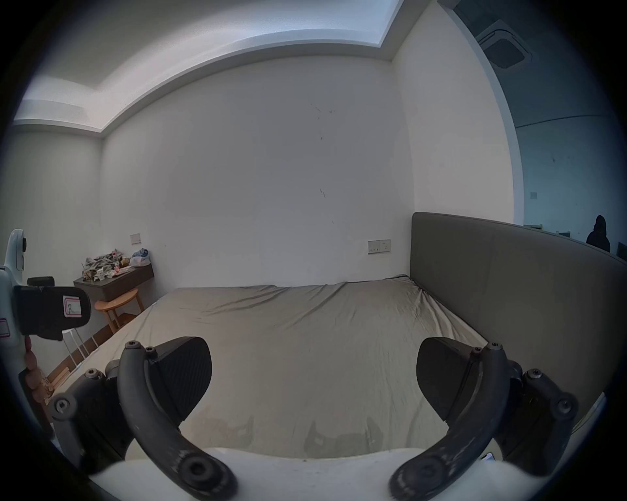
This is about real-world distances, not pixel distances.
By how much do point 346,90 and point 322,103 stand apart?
224mm

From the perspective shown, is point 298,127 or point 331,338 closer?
point 331,338

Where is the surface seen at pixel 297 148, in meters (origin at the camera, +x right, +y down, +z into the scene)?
(-0.105, -0.697, 1.142)

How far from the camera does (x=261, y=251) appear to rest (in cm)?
131.0

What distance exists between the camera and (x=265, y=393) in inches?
19.36

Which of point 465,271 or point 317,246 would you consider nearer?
point 465,271

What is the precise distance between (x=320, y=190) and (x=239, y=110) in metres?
0.89

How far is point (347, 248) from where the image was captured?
4.287 ft

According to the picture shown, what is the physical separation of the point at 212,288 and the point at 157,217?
0.80 meters

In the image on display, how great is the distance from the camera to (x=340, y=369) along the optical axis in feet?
1.93

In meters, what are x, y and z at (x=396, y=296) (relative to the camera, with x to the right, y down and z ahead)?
(0.522, 0.289, 1.065)

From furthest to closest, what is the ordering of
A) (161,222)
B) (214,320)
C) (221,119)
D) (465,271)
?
1. (161,222)
2. (221,119)
3. (214,320)
4. (465,271)

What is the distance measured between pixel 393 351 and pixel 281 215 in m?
1.05

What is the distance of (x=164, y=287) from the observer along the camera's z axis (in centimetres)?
138.9

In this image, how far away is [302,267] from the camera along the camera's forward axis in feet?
4.40

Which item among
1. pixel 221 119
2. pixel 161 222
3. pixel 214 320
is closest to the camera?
pixel 214 320

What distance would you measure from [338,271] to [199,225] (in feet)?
3.69

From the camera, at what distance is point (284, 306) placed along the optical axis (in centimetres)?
107.8

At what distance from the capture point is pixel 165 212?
4.012 ft

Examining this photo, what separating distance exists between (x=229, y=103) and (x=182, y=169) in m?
0.63

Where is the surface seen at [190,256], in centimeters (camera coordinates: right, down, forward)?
(-100.4, 4.4, 131.4)

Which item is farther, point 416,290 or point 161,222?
point 161,222

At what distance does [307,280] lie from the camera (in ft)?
4.48
